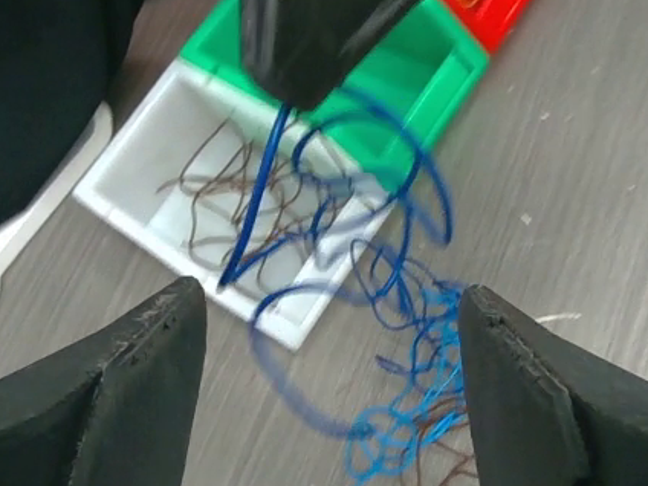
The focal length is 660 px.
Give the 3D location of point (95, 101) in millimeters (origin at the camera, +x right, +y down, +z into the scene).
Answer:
(-175, -109, 505)

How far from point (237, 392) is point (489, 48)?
296mm

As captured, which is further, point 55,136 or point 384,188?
point 55,136

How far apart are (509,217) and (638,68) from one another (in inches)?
5.64

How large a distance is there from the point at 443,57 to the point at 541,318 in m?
0.195

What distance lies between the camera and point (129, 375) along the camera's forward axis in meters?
0.099

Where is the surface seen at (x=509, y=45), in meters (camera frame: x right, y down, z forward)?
(0.140, -0.149, 0.486)

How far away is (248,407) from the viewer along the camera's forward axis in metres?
0.452

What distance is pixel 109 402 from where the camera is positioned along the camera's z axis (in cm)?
9.0

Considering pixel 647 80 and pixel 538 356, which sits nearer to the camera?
pixel 538 356

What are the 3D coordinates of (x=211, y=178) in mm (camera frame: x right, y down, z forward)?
(-86, -51, 510)

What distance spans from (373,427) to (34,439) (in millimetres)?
376

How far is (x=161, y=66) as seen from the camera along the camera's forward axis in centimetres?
56.9

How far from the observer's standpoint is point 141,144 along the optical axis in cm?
46.7

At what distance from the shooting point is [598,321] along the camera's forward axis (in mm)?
410

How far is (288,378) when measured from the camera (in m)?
0.451

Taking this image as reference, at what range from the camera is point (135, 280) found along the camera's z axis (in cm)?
50.7

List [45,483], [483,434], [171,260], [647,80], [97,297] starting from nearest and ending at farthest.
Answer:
[45,483] < [483,434] < [171,260] < [647,80] < [97,297]

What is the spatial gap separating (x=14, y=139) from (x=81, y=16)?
0.125 m

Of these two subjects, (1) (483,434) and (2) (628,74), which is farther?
(2) (628,74)

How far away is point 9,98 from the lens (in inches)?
20.51

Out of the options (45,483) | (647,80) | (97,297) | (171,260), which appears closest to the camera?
(45,483)

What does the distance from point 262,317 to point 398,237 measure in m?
0.114
